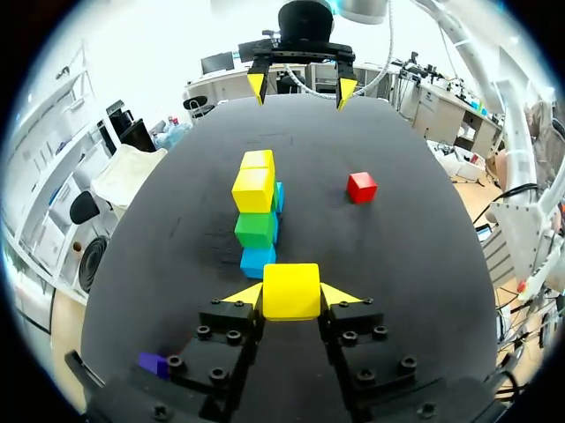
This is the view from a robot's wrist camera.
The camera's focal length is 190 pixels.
As the crow flies, the yellow cube at (291, 292) to the end green cube at (257, 227) is 84 millimeters.
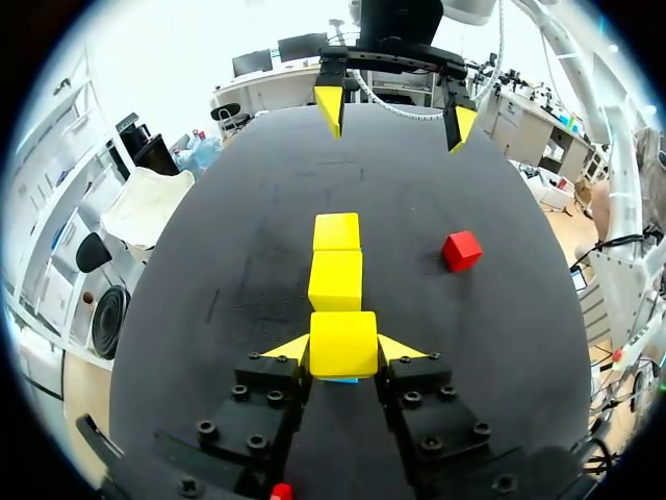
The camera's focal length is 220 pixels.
As the crow flies, point (494, 173) to the yellow cube at (342, 338) is 426 millimeters.
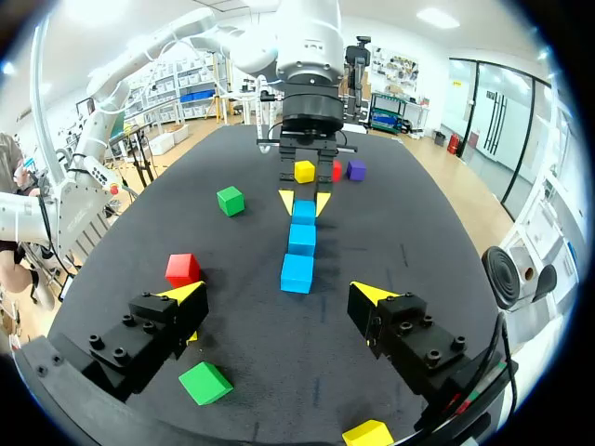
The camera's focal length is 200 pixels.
As the crow flies, the purple cube at (356, 169) to point (157, 147) is 3103 millimeters.
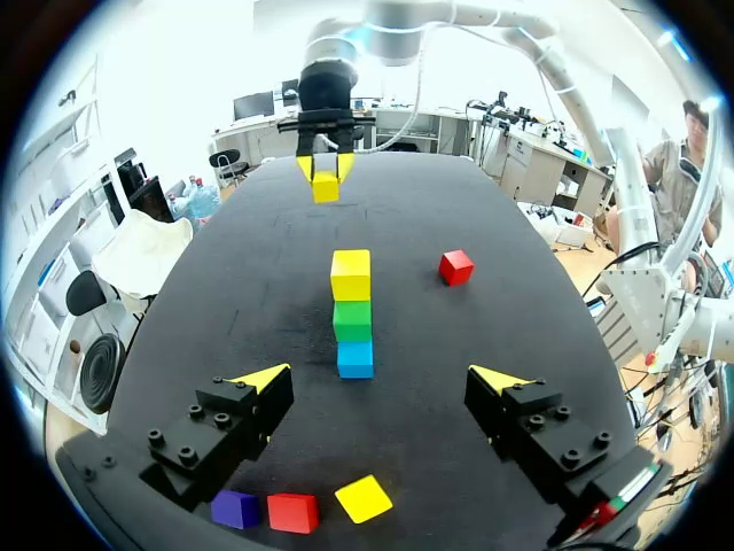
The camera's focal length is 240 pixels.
As the crow flies, point (399, 288) to point (299, 448) is 210 millimeters.
